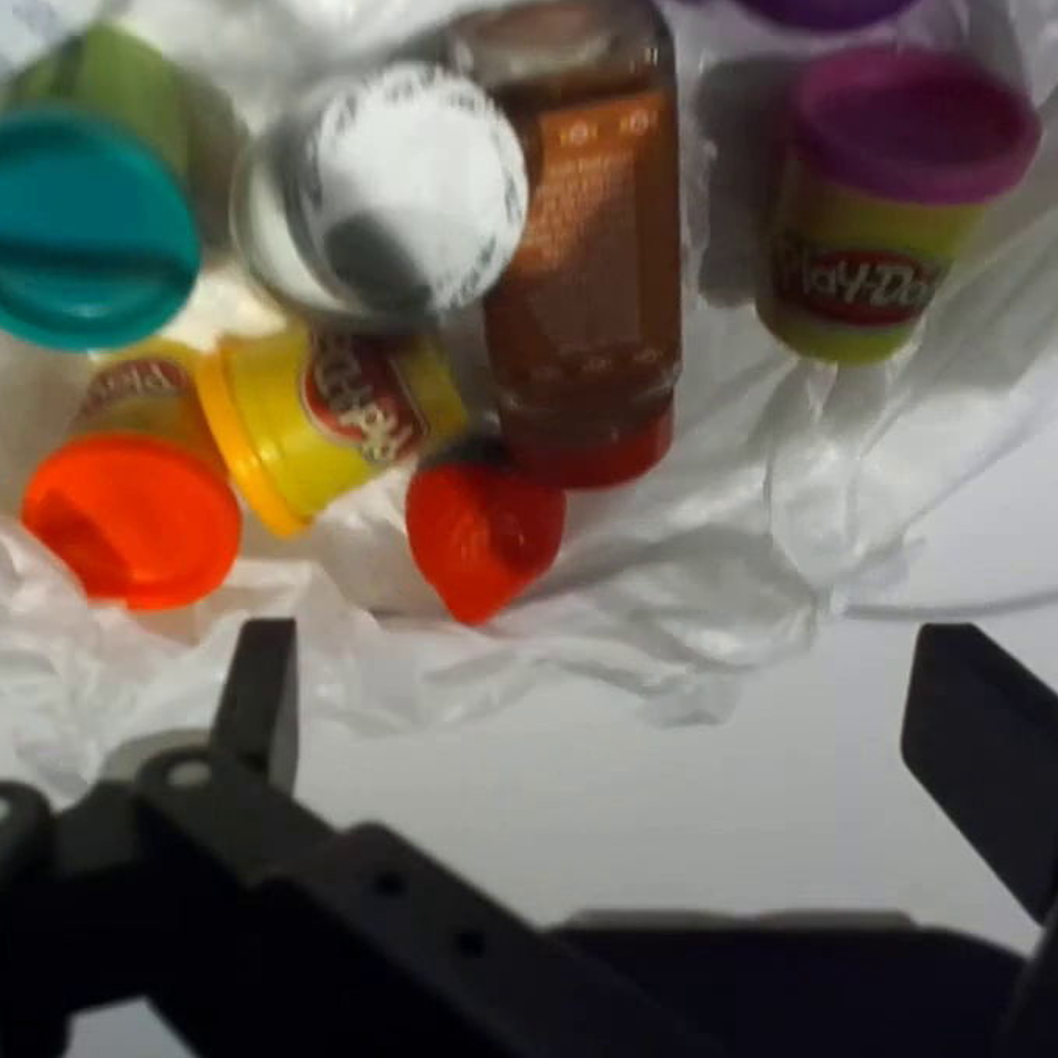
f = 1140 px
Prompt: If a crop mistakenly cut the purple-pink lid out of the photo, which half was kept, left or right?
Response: left

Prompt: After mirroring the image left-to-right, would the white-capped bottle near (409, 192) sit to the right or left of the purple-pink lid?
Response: right

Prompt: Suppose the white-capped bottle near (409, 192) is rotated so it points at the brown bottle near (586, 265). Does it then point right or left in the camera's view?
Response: right

